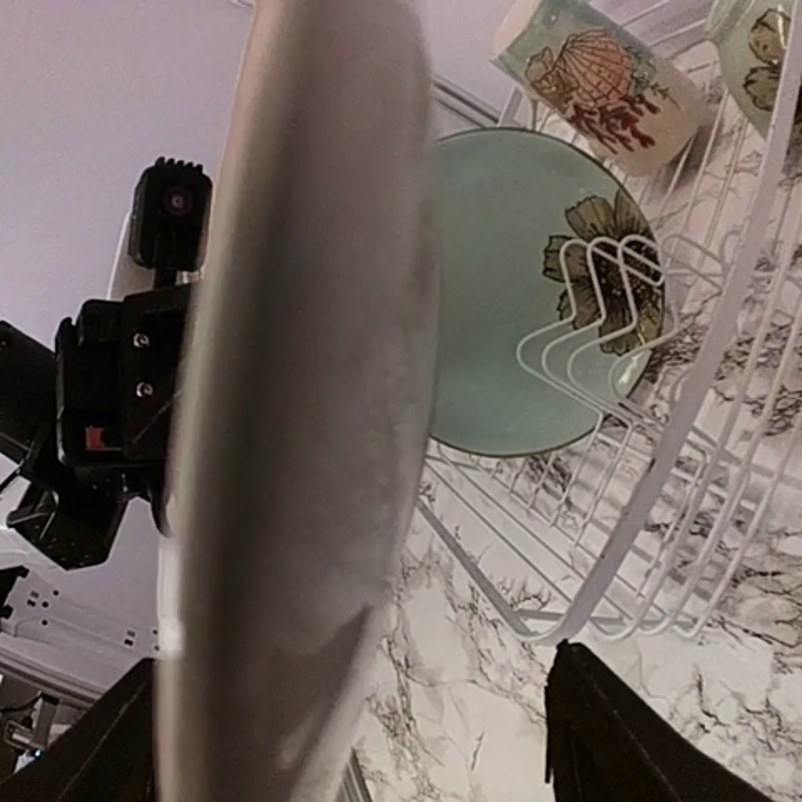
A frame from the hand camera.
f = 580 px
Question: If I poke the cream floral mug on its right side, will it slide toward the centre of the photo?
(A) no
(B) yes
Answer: B

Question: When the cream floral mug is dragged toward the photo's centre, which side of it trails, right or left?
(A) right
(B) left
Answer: A

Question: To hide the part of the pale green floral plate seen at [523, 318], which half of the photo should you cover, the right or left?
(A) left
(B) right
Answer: B

